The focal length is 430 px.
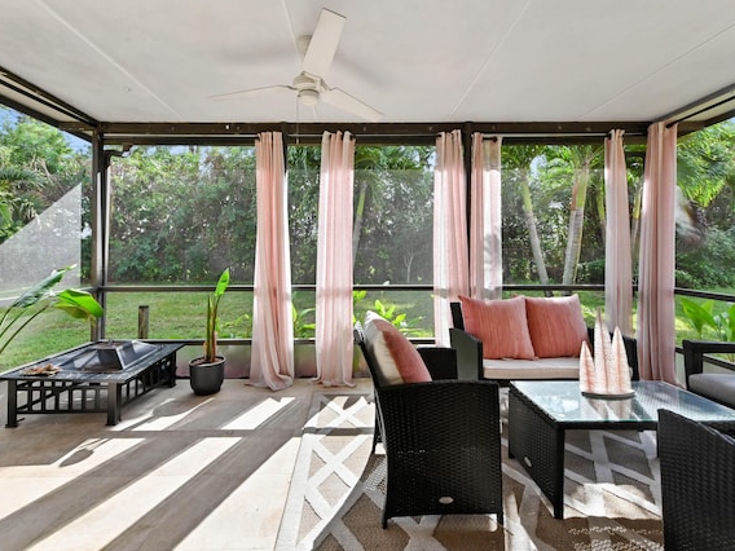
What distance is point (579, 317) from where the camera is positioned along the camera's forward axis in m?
3.42

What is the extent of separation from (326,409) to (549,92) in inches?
122

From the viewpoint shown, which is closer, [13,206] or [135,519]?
[135,519]

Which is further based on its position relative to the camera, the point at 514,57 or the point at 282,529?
the point at 514,57

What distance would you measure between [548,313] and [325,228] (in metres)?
2.09

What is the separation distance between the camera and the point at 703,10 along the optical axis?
7.68ft

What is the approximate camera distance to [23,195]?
3.46m

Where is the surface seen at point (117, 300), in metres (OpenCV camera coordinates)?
(-2.59, 0.26, 4.33)

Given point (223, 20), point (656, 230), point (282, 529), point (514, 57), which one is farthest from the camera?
point (656, 230)

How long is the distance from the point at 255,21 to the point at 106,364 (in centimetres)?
267

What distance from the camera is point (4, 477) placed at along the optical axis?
2.23 m

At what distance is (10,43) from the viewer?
2577 mm

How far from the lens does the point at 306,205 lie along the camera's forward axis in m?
4.42

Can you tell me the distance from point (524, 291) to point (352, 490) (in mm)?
3027

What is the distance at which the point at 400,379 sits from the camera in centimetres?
190

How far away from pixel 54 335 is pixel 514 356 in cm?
390

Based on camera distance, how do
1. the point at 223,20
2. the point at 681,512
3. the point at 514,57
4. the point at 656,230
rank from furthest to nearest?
the point at 656,230 → the point at 514,57 → the point at 223,20 → the point at 681,512

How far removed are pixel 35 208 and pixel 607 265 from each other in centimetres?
523

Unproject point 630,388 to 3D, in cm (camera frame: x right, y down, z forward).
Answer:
(144, 62, 238)

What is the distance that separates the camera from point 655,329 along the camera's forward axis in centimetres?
407

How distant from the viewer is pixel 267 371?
13.0 ft

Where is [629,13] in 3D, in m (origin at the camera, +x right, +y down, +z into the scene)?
(1.43, -1.43, 2.36)

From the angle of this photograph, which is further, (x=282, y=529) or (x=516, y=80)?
(x=516, y=80)
